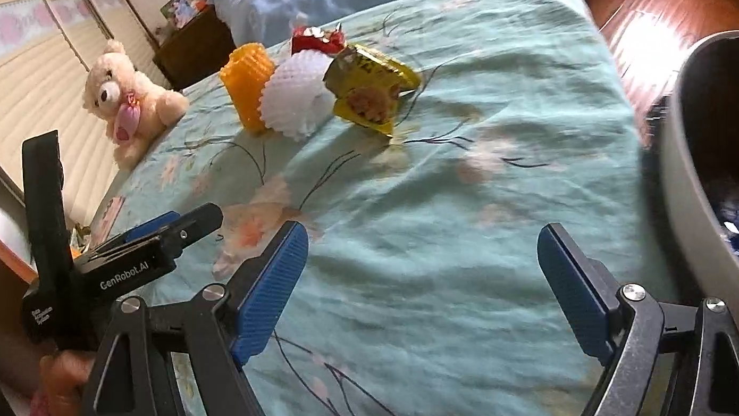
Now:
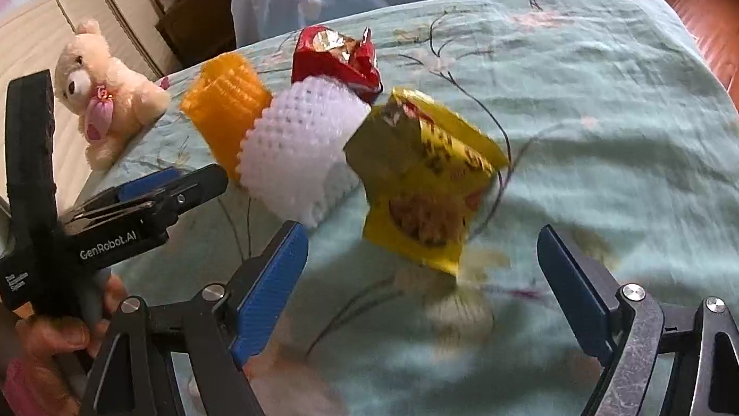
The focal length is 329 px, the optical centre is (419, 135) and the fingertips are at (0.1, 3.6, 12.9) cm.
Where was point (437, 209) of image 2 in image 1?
[374, 98]
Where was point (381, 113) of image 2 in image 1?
[340, 53]
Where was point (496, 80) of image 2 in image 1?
[422, 43]
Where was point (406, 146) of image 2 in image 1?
[352, 63]
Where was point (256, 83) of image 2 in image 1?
[268, 60]
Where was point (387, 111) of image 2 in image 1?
[345, 53]
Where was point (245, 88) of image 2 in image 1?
[261, 61]
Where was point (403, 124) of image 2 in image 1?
[353, 57]
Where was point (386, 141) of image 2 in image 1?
[343, 64]
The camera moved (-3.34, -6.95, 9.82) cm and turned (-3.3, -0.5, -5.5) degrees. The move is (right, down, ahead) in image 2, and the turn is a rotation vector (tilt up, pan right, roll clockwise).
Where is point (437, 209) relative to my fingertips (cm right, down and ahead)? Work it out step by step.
Same point in image 1: (374, 98)
Lens distortion: small
With the camera's turn undone = (374, 98) rotated by (3.3, 0.5, 5.5) degrees = (381, 75)
Parallax in y = 75 − 209 = -134 px
Pixels from centre = 75 − 135 = -60 px
Depth = (focal length × move down − pixels from centre × move ahead) ÷ parallax = (329 × (-6.95) − (-60) × 9.82) ÷ (-134) = (-2286.55 − (-589.2)) ÷ (-134) = -1697.35 ÷ (-134) = 12.7 cm
Right of the camera = (x − centre x) × depth ÷ focal length = (437 − 419) × 12.7 ÷ 329 = 0.7 cm
Down from the camera = (y − centre y) × depth ÷ focal length = (209 − 135) × 12.7 ÷ 329 = 2.9 cm
From the fingertips = (right, down, depth) − fingertips = (0.7, 2.9, 12.7) − (0.1, 3.6, 12.9) = (0.6, -0.7, -0.2) cm
If I closed now, would that point be between the fingertips? yes
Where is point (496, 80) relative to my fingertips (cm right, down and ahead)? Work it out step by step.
Same point in image 1: (422, 43)
Lens distortion: small
With the camera's turn undone = (422, 43) rotated by (3.3, 0.5, 5.5) degrees = (435, 23)
Parallax in x = 435 − 496 = -61 px
Pixels from centre = 435 − 419 = 16 px
Depth = (focal length × move right − pixels from centre × move ahead) ÷ parallax = (329 × (-3.34) − 16 × 9.82) ÷ (-61) = (-1098.86 − 157.12) ÷ (-61) = -1255.98 ÷ (-61) = 20.6 cm
Right of the camera ≈ 5.0 cm
Down from the camera ≈ -3.6 cm
From the fingertips = (right, down, depth) − fingertips = (5.0, -3.6, 20.6) − (0.1, 3.6, 12.9) = (4.9, -7.2, 7.7) cm
If I closed now, would that point be between the fingertips? no
